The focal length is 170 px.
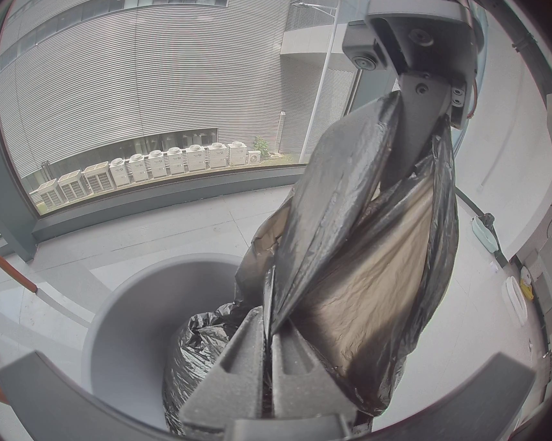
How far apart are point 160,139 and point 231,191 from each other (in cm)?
31.8

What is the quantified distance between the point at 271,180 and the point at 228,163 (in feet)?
0.622

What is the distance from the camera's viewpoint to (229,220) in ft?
1.772

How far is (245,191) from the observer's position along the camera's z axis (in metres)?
0.670

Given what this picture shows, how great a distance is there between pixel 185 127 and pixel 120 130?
20.7 centimetres

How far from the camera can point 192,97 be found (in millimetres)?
408

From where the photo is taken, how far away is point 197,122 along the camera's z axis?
1.537 feet

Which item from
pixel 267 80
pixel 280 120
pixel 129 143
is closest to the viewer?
pixel 129 143

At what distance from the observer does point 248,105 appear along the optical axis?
1.699ft

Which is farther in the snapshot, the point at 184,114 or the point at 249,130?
the point at 249,130

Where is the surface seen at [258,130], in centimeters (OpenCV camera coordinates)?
(-6.4, -34.9, 60.2)

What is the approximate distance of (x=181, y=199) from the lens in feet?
1.757

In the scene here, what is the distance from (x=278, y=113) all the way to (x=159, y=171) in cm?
49.9

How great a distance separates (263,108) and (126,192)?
58.8cm

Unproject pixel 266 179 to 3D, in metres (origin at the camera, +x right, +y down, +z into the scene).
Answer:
(-0.039, -0.172, 0.690)

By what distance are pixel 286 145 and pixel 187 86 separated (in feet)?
1.511

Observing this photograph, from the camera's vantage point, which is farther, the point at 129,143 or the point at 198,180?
the point at 198,180

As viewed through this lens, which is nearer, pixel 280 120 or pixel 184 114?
pixel 184 114

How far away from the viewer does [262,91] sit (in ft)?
1.663

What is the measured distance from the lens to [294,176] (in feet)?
2.500

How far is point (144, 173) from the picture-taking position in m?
0.471

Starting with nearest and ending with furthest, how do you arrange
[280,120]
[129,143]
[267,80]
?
[129,143], [267,80], [280,120]

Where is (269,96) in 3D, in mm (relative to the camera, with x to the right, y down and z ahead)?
(-17, -453, 533)
